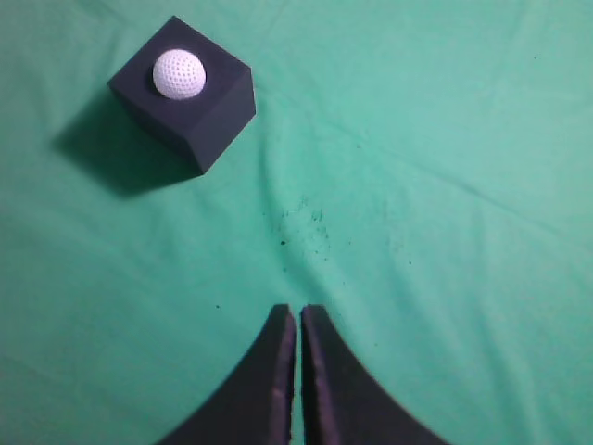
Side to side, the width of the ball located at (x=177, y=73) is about 1.5 in.
